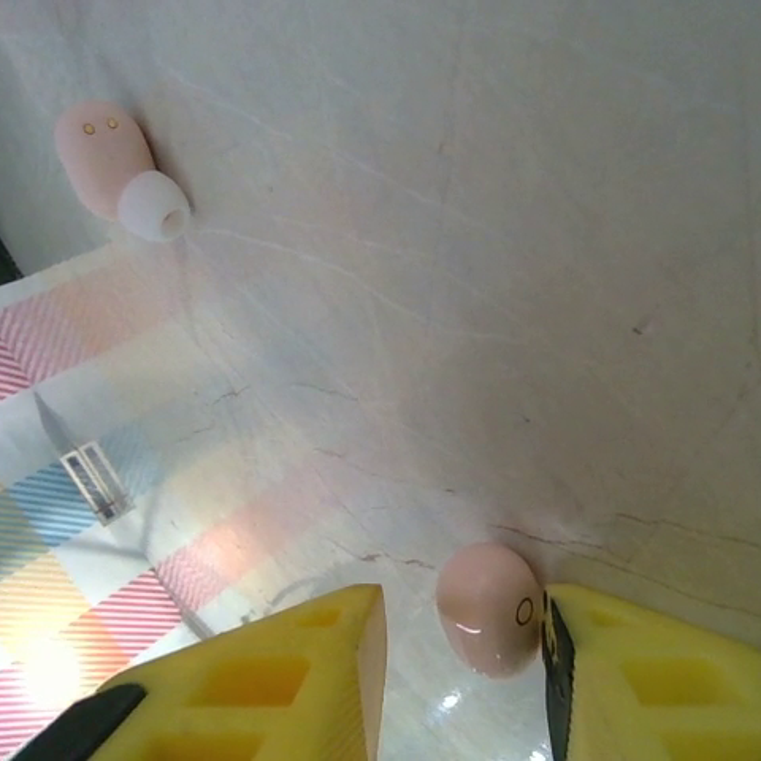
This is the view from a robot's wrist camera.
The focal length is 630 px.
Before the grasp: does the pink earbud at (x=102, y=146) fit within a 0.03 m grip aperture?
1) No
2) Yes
2) Yes
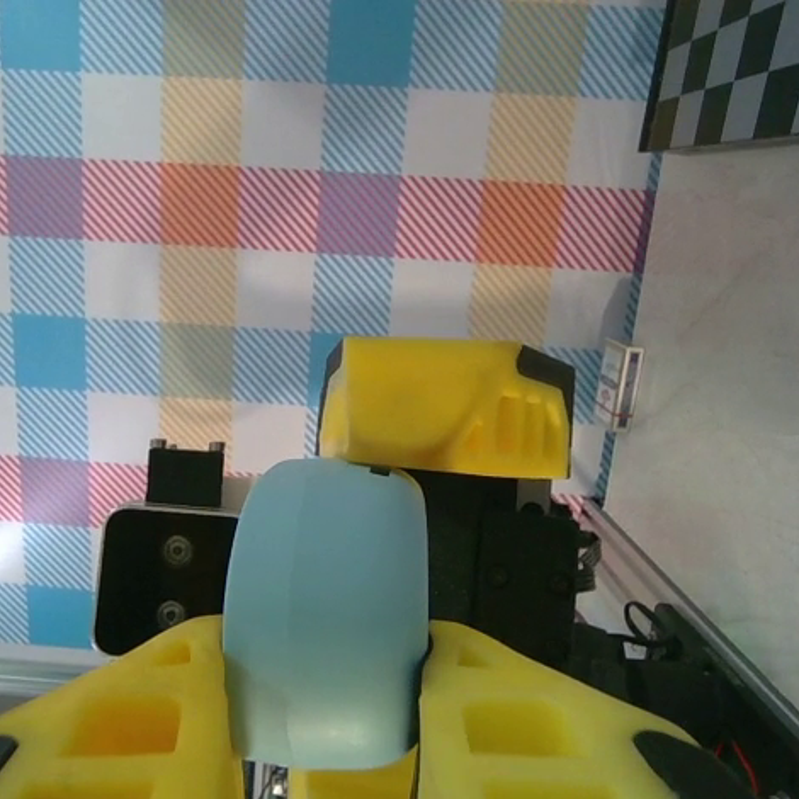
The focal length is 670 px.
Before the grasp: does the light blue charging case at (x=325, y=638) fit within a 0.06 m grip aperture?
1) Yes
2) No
1) Yes
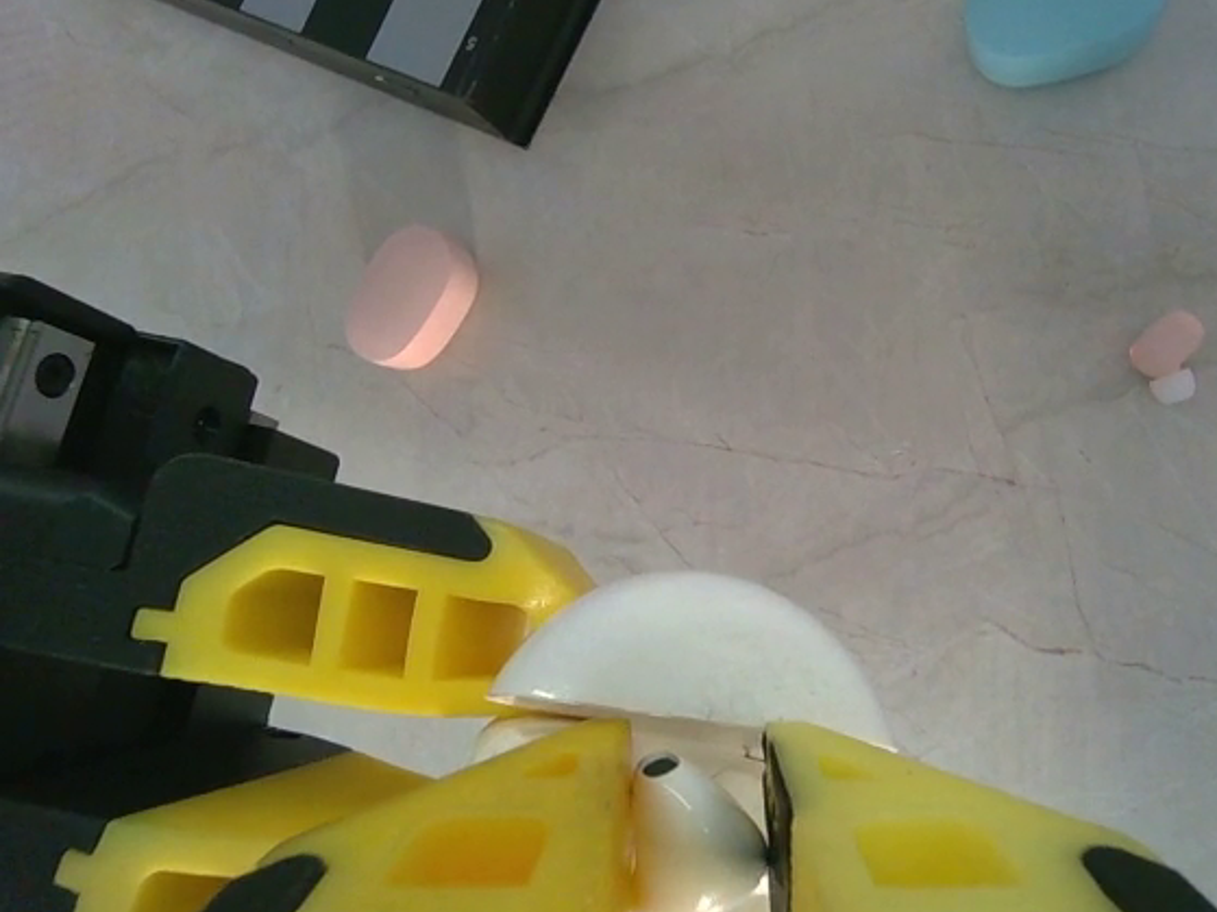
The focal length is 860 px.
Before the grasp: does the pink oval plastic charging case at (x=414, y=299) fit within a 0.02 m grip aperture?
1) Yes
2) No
2) No
